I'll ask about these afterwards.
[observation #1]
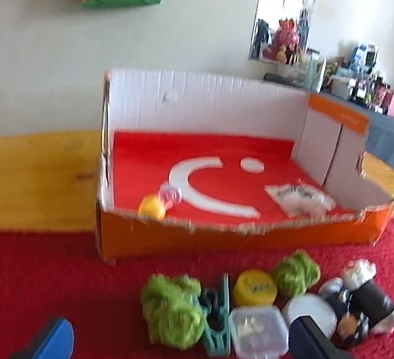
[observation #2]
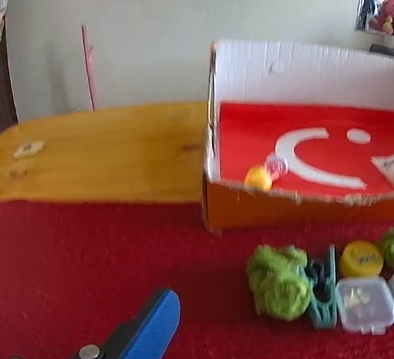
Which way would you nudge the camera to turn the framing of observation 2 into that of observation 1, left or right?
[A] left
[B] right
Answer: B
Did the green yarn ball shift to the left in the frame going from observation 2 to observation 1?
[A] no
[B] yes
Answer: B
